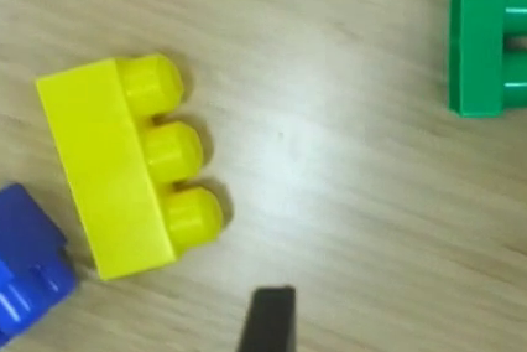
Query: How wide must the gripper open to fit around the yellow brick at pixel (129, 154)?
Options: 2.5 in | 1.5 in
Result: 2.5 in
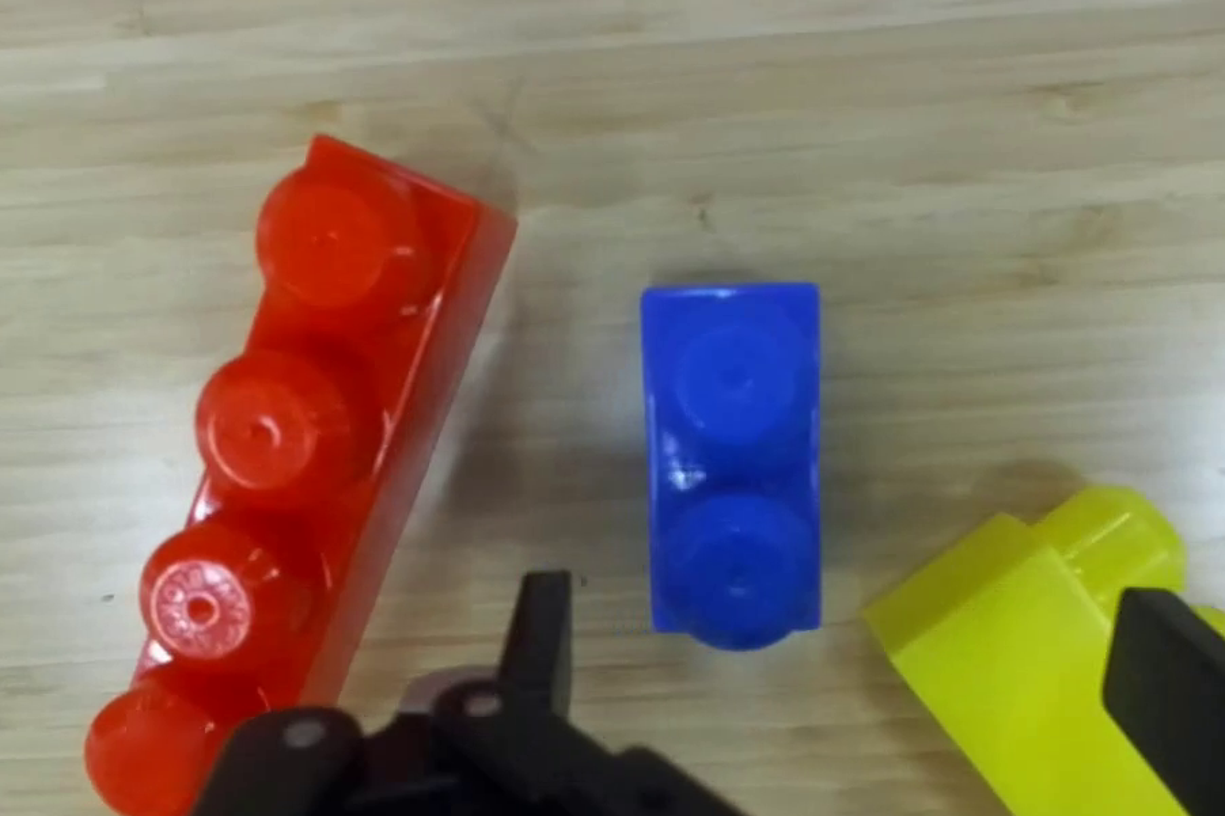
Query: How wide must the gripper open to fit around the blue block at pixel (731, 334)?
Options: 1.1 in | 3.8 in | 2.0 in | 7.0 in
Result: 1.1 in
